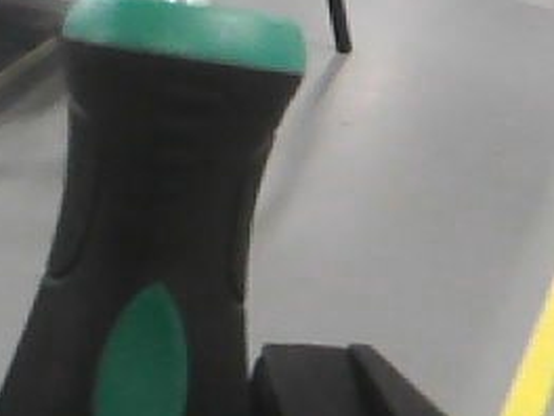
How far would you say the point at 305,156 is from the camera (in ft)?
7.391

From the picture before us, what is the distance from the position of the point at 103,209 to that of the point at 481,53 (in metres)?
2.744

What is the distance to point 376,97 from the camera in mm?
2514

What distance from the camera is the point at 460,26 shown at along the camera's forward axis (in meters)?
2.909

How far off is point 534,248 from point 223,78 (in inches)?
79.10

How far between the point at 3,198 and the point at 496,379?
96.9 centimetres

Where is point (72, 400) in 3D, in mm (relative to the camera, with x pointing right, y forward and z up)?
(-19, 98, -18)

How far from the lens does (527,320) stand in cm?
186.5

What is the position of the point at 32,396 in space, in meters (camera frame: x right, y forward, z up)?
(-0.023, 0.098, -0.018)

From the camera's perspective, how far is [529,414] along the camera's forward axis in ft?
5.487

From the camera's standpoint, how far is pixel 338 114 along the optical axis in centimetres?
242.8

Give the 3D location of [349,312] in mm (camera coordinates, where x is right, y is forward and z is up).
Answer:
(120, 1831, -176)

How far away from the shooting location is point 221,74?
0.316 ft

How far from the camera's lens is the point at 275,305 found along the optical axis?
71.69 inches

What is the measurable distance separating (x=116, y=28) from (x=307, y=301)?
5.764 feet

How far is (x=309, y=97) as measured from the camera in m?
2.455

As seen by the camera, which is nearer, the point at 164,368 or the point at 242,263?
the point at 164,368

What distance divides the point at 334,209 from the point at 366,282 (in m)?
0.234

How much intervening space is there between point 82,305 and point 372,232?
194.6cm
